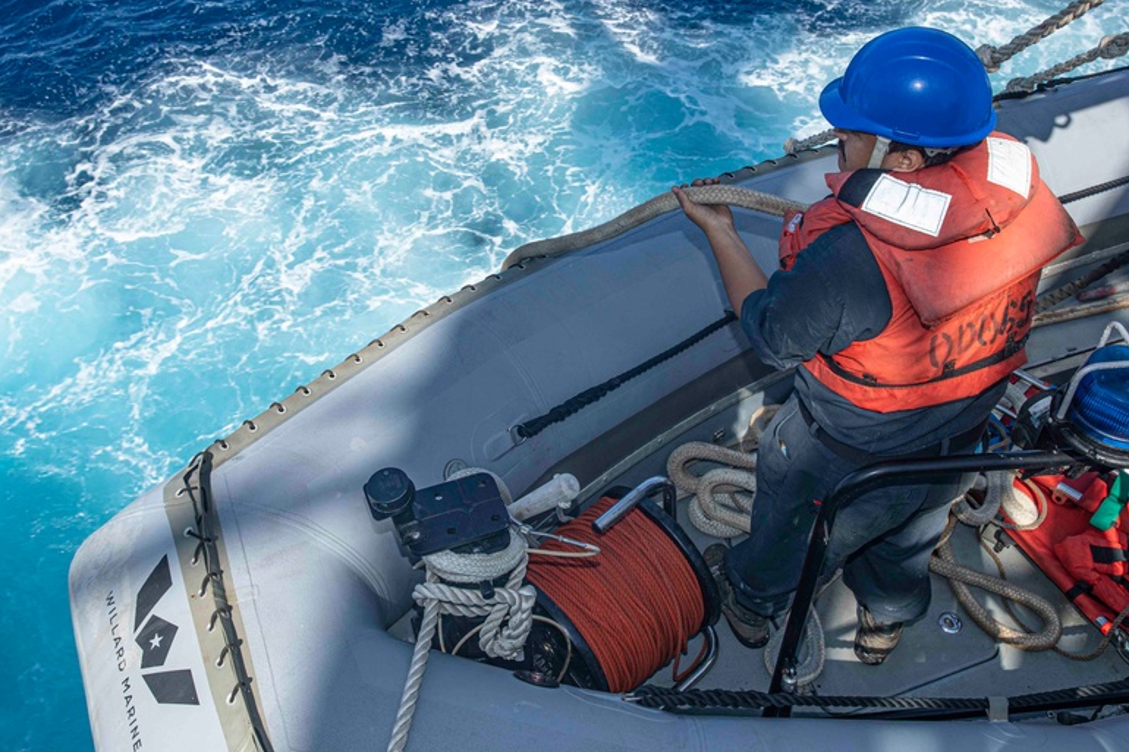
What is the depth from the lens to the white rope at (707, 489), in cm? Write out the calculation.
Opposite edges: (712, 443), (712, 537)
Actual size parallel to the image plane ≈ 28.1 cm
Size in the image = 537 - 443 = 94 px
Focal length ≈ 1040 px
Depth = focal length * actual size / size in the image = 1040 * 28.1 / 94 = 310.9 cm
